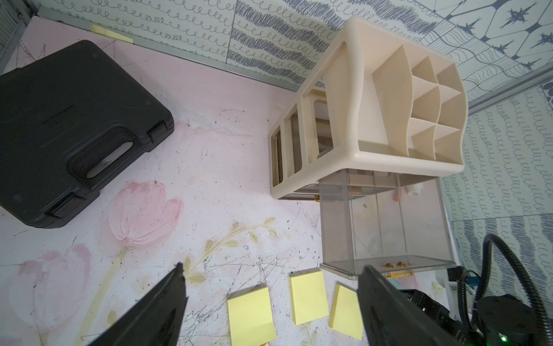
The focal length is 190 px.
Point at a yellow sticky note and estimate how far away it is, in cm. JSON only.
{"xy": [250, 314], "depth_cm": 34.3}
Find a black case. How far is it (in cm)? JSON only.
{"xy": [75, 107], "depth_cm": 29.1}
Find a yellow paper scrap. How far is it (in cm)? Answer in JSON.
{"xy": [310, 303], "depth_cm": 38.7}
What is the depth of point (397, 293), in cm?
7.4
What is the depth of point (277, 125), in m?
0.417
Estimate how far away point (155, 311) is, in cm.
7.2
